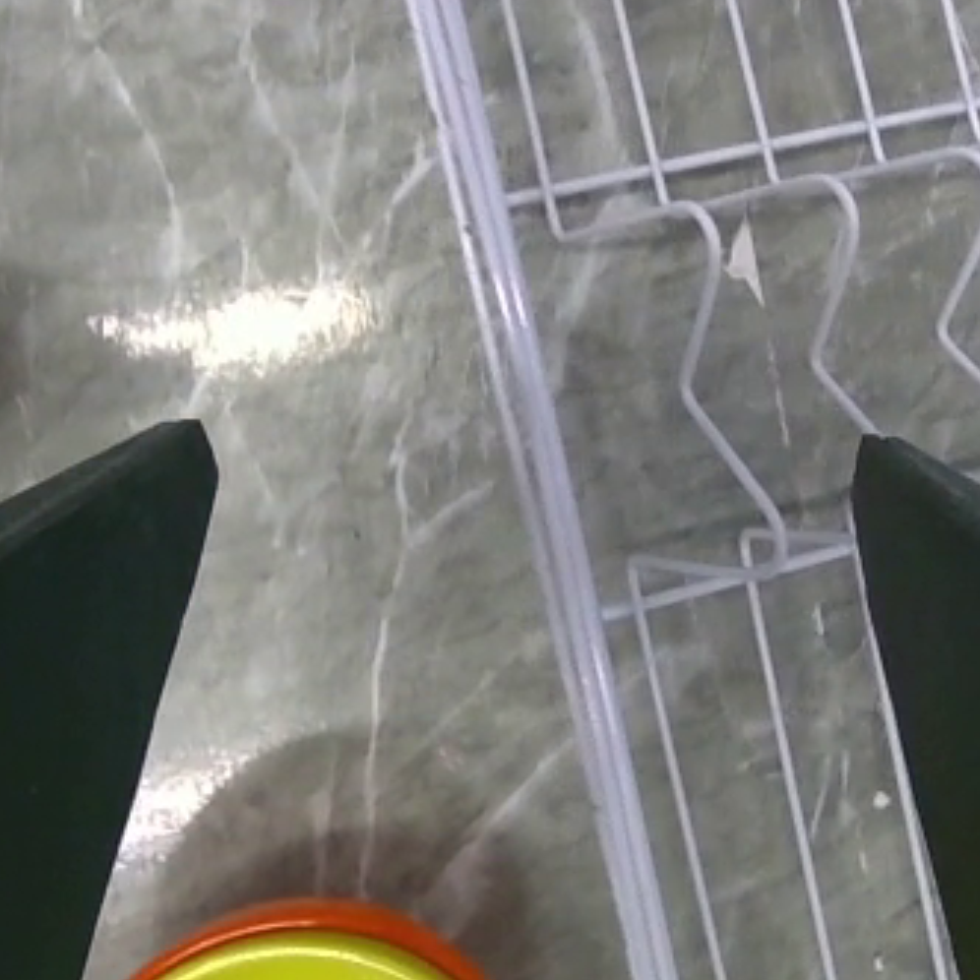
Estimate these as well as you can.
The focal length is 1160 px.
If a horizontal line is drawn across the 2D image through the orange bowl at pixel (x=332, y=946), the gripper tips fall above it.
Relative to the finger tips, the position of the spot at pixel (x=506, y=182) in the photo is higher.
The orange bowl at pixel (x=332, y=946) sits 16.3 centimeters from the gripper's fingertips.
